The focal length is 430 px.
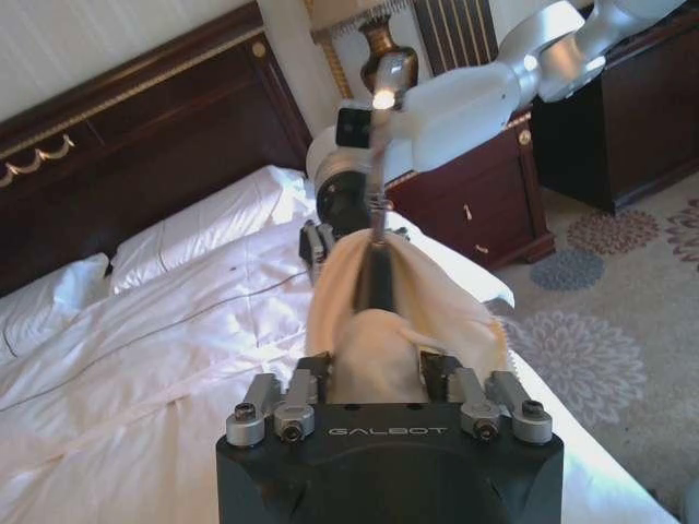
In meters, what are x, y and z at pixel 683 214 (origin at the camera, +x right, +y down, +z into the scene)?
(1.213, -0.194, 1.561)

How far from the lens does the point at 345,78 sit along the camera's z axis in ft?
5.618

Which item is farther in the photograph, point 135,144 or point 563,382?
point 135,144

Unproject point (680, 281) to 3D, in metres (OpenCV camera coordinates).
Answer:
(1.032, 0.043, 1.336)

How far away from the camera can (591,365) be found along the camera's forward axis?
1229mm

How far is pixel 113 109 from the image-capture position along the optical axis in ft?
4.945

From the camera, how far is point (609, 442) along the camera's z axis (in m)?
1.051

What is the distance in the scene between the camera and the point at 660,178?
1.696 metres

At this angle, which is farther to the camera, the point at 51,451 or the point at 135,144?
the point at 135,144

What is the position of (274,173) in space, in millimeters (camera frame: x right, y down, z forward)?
(-283, -349, 1587)

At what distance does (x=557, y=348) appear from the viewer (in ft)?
4.317

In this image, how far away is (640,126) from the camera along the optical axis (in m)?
1.566

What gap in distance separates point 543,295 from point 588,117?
68.7 centimetres

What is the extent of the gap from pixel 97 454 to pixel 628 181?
190.7 cm

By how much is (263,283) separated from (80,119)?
41.85 inches

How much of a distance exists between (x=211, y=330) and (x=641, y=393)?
1.086 m

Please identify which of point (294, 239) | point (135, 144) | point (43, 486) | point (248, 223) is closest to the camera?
point (43, 486)

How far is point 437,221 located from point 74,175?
1.325 metres

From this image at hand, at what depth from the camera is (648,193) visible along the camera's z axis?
5.598ft

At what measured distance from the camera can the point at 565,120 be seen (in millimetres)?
1688

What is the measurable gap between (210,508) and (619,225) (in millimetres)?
1692

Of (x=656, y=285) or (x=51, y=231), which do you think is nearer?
(x=656, y=285)

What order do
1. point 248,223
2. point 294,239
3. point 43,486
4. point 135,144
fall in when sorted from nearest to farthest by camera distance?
point 43,486
point 294,239
point 248,223
point 135,144
